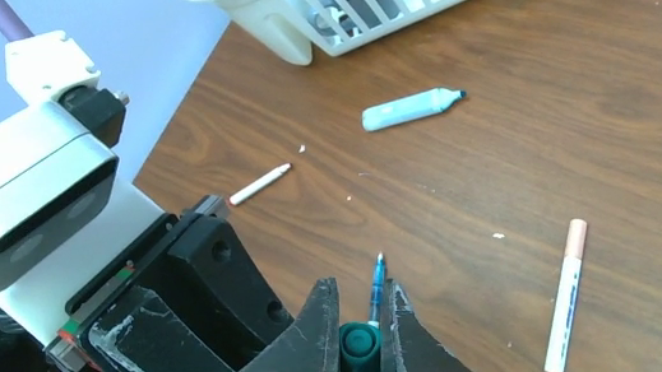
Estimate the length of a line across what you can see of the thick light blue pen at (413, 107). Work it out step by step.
Real size ≈ 10.1 cm
Opposite edges: (362, 122), (464, 93)
Size in pixels = √((464 − 362)² + (122 − 93)²) = 106 px
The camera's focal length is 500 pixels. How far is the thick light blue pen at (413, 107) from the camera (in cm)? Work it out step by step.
Depth = focal length × real size / size in pixels = 500 × 10.1 / 106 = 47.6 cm
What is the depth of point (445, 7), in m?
0.486
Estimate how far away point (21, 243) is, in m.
0.126
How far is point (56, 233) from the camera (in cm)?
14.3
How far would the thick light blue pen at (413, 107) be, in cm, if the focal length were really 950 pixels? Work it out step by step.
Depth = focal length × real size / size in pixels = 950 × 10.1 / 106 = 90.5 cm
